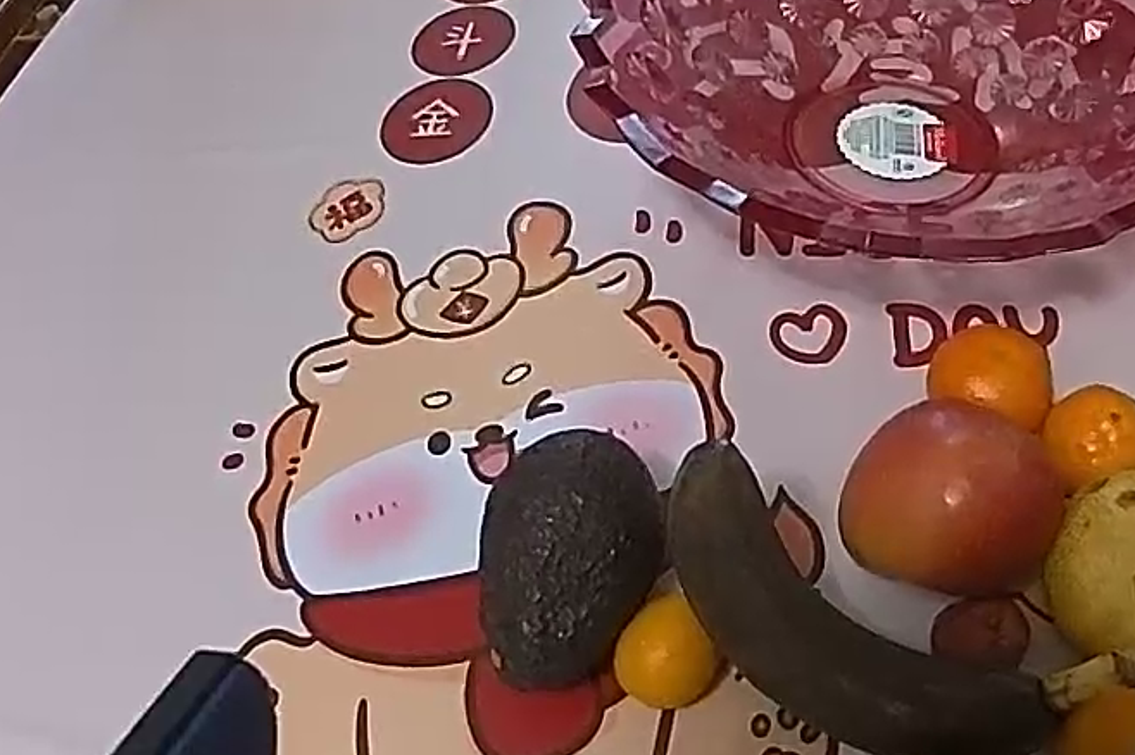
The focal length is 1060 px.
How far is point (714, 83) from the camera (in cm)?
48.7
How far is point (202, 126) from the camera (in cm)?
50.5
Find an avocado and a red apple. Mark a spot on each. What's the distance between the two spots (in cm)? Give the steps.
Avocado: at (573, 521), depth ~ 30.5 cm
Red apple: at (956, 499), depth ~ 30.2 cm
Offset across the image ~ 11.2 cm
Depth offset = 30.5 - 30.2 = 0.3 cm
Distance = sqrt(offset across the image**2 + depth offset**2) = sqrt(11.2**2 + 0.3**2) = 11.2 cm
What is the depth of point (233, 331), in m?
0.42
